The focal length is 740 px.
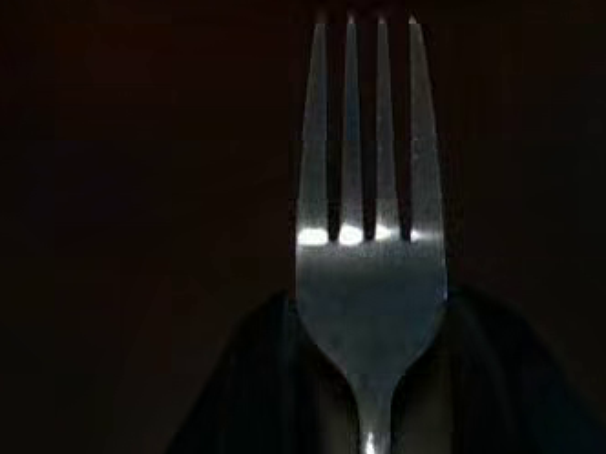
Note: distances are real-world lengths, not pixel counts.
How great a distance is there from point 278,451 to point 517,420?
0.03 metres

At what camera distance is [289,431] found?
80 millimetres

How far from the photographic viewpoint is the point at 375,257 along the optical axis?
0.11m

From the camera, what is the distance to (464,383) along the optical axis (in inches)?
3.33

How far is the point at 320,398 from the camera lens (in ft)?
0.32

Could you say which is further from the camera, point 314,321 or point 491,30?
point 491,30

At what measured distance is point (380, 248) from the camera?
0.351 ft

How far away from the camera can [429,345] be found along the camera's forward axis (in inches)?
3.92

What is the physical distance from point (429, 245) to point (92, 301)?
53 mm

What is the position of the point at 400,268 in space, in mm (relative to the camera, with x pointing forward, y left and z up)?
(105, -14, -6)

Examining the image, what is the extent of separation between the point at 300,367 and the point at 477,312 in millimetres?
22

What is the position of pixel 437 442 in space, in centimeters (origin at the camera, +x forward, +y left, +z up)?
(9.1, -1.6, -2.6)

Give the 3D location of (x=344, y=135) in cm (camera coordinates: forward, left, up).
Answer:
(11.5, -0.6, 1.4)

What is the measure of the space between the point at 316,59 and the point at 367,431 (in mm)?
68

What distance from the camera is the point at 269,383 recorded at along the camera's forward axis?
85 millimetres

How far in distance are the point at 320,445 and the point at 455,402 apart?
0.059ft

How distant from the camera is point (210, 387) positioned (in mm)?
88

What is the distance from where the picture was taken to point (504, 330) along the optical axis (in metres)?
0.09
